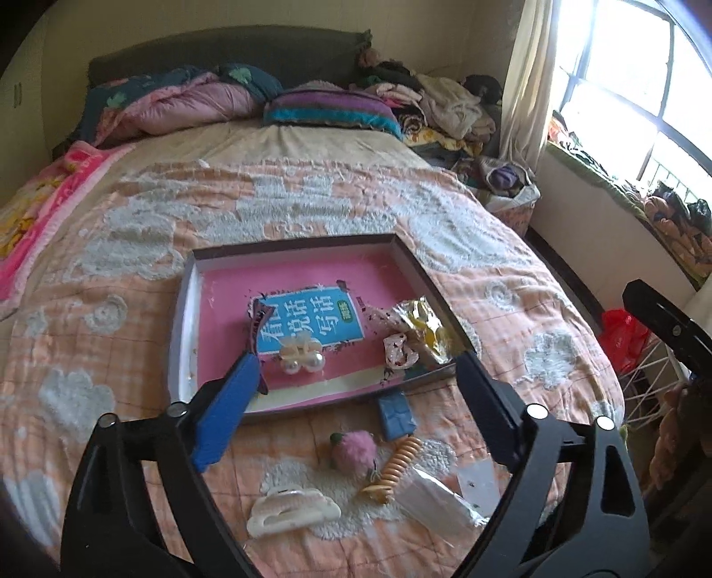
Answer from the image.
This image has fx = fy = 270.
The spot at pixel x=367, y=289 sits 37 centimetres from the camera.
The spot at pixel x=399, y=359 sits 26 centimetres from the camera.
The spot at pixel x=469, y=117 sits 140 centimetres from the camera.
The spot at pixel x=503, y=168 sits 136 centimetres from the camera.
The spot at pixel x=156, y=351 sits 24 centimetres from the camera.
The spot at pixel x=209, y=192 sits 48 centimetres from the camera.
